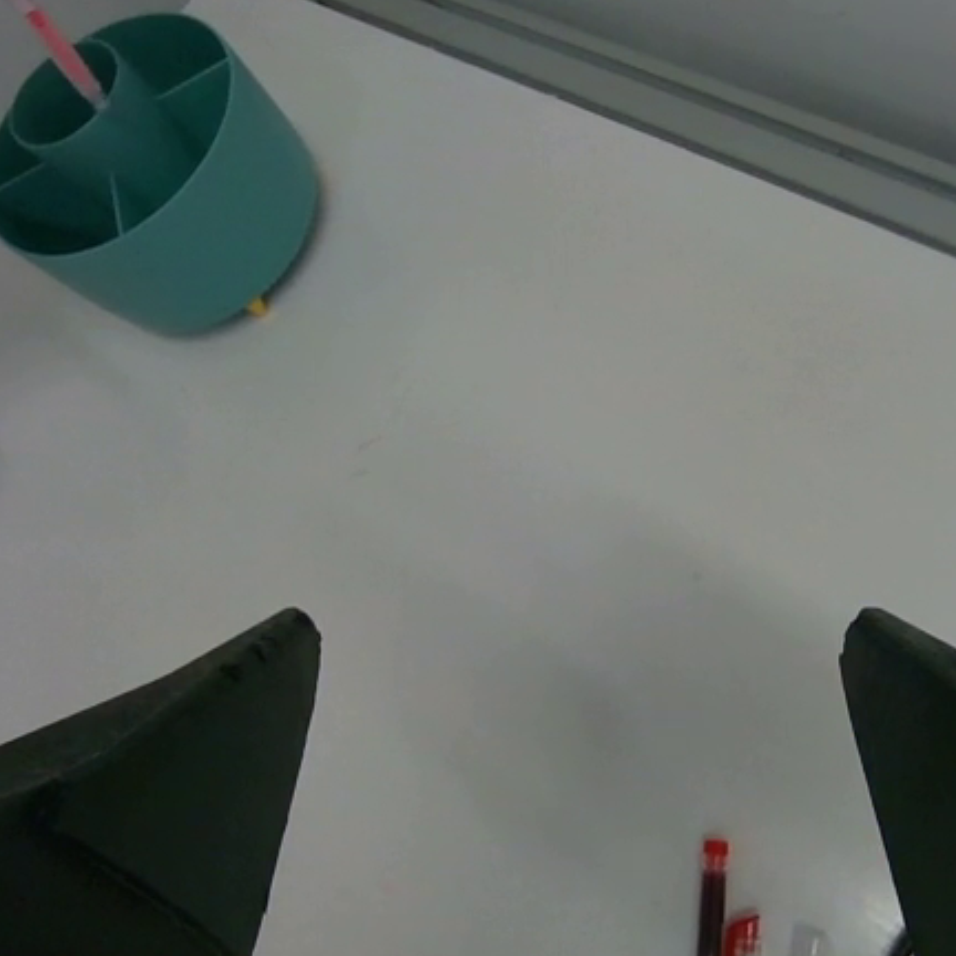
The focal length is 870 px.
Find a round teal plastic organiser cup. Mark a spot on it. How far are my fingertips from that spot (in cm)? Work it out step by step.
Where the fingertips would meet: pixel (579, 632), depth ≈ 14.9 cm
Round teal plastic organiser cup: pixel (160, 169), depth ≈ 42.3 cm
Forward = object depth - fingertip depth = 42.3 - 14.9 = 27.4 cm
Right of the fingertips ≈ -20.9 cm
Down from the fingertips ≈ -18.3 cm
Straight-line distance = √(forward² + right² + down²) = √(27.4² + (-20.9)² + (-18.3)²) = 39.0 cm
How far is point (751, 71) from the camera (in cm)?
48.1
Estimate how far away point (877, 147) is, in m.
0.43
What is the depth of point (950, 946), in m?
0.11
